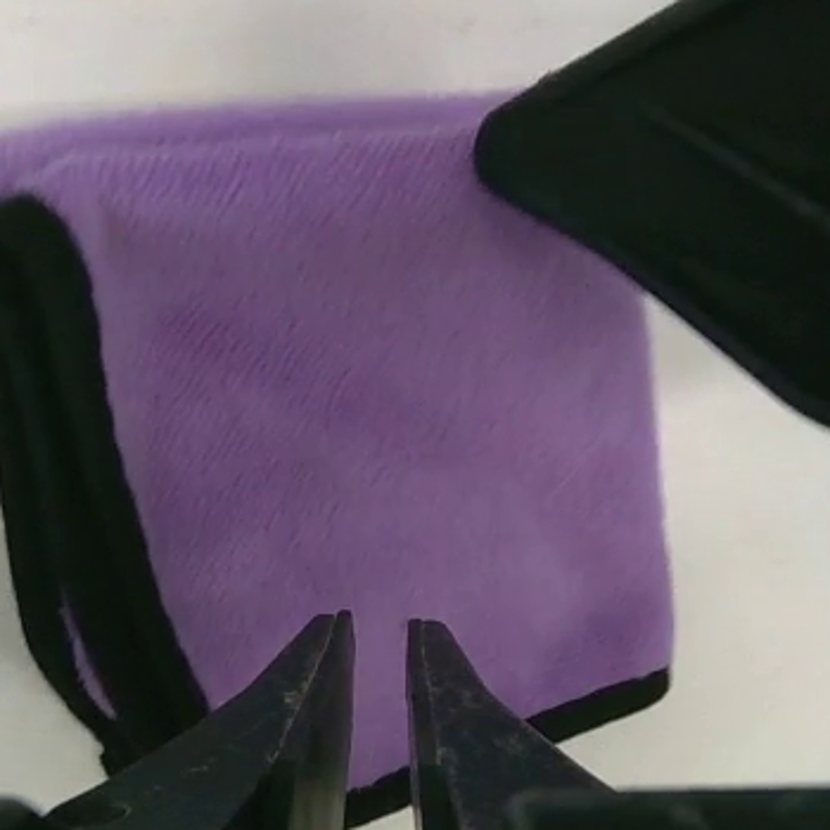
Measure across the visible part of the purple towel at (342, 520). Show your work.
Actual size: about 15.4 cm
Edges: (259, 108), (400, 803)
Apparent size = sqrt((400 - 259)^2 + (803 - 108)^2) = 709 px
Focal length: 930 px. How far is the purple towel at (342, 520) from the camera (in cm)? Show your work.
Depth = focal length * actual size / apparent size = 930 * 15.4 / 709 = 20.2 cm
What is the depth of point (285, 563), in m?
0.20
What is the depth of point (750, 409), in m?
0.26
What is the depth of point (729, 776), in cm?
28.1
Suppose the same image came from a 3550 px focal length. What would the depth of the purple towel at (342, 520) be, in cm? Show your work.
Depth = focal length * actual size / apparent size = 3550 * 15.4 / 709 = 77.1 cm
